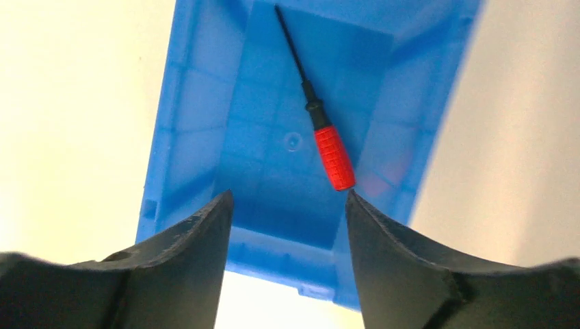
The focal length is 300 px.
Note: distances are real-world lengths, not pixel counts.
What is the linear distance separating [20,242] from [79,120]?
5.76 inches

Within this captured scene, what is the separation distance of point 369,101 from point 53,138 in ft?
0.975

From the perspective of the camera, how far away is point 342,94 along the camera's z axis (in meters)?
0.254

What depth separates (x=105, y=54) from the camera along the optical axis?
10.34 inches

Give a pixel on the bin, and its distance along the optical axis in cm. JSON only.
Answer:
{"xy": [205, 110], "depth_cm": 20.4}

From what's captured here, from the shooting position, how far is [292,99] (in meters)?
0.257

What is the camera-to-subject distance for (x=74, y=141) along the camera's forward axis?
277 millimetres

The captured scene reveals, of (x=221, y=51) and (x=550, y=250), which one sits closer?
(x=221, y=51)

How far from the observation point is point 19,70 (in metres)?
0.268

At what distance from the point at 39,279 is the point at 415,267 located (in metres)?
0.066

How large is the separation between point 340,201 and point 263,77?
0.130 meters

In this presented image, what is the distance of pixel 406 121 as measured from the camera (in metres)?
0.187

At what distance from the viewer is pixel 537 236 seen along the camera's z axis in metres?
0.278

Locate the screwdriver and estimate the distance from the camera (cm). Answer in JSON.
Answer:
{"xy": [334, 156], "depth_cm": 24.7}

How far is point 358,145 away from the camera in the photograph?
0.853 feet

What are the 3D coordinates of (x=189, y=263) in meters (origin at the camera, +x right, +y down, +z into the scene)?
(-0.029, 0.028, 0.082)

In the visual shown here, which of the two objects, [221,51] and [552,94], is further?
[552,94]

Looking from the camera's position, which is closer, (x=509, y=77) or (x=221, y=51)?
(x=221, y=51)

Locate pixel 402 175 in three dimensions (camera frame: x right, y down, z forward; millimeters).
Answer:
(66, 7, 176)
